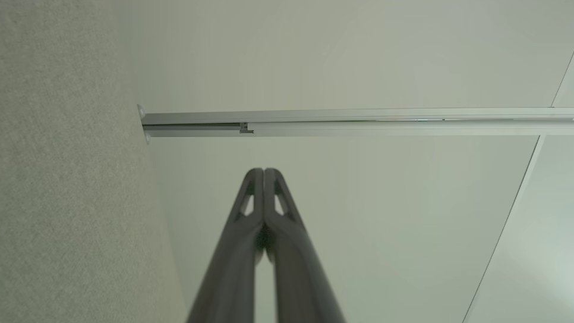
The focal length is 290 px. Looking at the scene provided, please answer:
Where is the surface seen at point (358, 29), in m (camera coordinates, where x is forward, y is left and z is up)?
(0.624, -0.152, 0.283)

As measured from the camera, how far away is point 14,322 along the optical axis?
0.161 metres

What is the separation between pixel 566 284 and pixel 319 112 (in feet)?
3.530

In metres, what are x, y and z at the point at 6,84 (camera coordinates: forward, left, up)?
(0.160, 0.171, 0.047)

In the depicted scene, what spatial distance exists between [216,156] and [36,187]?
22.26 inches

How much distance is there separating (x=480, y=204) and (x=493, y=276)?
305mm

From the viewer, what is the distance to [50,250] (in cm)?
19.3

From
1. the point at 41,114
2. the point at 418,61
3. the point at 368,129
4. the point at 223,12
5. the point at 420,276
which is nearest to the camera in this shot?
the point at 41,114

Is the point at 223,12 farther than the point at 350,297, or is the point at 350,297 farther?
the point at 350,297

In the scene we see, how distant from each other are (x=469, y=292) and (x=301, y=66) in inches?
37.15

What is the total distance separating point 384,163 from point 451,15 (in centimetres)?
36.6

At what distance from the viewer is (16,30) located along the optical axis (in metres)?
0.168

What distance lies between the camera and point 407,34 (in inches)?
25.03

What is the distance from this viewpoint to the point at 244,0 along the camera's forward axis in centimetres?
58.5

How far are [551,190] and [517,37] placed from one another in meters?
0.454

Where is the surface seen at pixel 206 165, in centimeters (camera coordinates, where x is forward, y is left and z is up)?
(75.7, 21.4, -1.0)

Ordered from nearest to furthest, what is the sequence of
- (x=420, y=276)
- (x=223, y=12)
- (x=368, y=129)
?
(x=223, y=12) → (x=368, y=129) → (x=420, y=276)

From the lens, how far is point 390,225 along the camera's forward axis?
870mm

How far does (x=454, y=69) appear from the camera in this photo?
2.221 feet

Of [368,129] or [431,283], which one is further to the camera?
[431,283]

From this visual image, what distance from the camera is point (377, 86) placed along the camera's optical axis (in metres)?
0.684

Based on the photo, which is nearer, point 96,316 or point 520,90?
point 96,316

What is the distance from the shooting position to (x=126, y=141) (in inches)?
12.47
